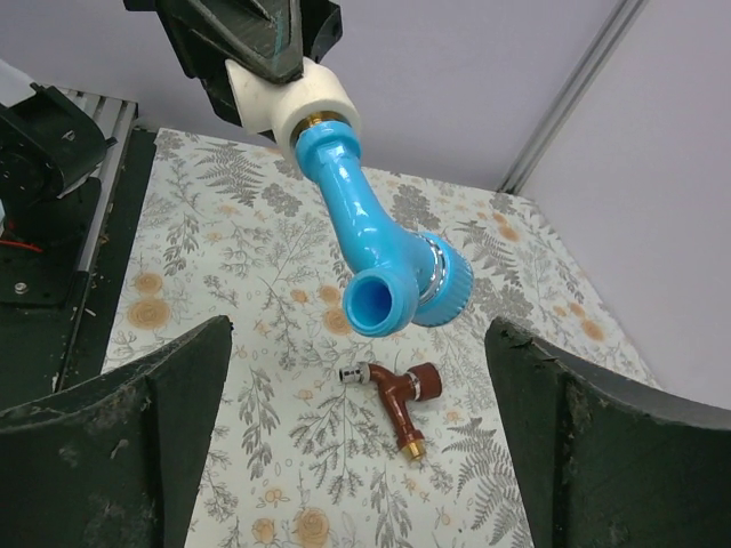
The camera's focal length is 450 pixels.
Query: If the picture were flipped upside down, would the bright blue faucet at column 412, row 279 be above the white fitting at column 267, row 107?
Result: yes
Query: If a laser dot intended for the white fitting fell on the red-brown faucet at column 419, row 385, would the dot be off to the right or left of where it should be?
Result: right
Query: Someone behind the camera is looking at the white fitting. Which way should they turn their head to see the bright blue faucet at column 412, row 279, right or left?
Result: right
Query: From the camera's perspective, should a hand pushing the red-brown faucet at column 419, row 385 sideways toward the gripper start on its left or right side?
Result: right
